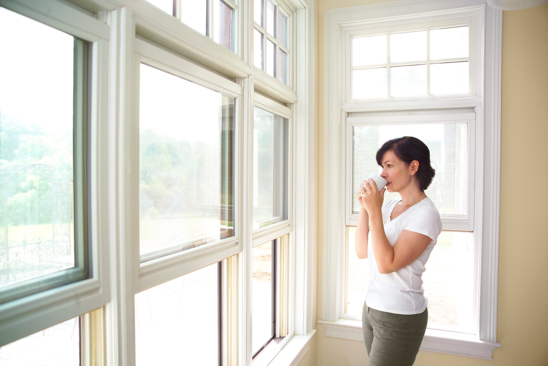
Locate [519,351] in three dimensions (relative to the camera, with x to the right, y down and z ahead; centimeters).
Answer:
(152, 104, 205)

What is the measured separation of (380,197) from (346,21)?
1423 millimetres

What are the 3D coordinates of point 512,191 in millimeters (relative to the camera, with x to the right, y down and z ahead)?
(1479, 52, 2049)

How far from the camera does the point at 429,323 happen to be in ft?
7.39

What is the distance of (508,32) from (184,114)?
82.3 inches

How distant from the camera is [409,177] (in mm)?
1510

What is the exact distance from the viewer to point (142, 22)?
91 cm

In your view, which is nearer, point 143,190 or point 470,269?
point 143,190

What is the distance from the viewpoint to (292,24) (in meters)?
2.17

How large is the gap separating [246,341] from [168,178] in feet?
2.82

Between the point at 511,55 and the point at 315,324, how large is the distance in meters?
2.16

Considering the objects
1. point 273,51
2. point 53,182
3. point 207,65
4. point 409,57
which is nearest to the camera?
point 53,182

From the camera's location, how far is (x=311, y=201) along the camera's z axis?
7.16 feet

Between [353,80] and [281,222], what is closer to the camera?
[281,222]

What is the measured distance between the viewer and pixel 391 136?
229 cm

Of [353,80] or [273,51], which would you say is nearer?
[273,51]

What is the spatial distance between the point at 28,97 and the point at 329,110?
6.29 ft

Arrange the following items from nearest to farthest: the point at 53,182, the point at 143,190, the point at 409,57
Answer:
1. the point at 53,182
2. the point at 143,190
3. the point at 409,57

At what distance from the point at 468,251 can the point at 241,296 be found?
1.60 m

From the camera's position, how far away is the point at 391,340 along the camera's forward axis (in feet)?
4.61

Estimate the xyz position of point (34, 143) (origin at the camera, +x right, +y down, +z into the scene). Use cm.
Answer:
(-50, -8, 69)

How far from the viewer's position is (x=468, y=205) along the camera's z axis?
83.8 inches

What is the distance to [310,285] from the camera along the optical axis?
7.24 ft
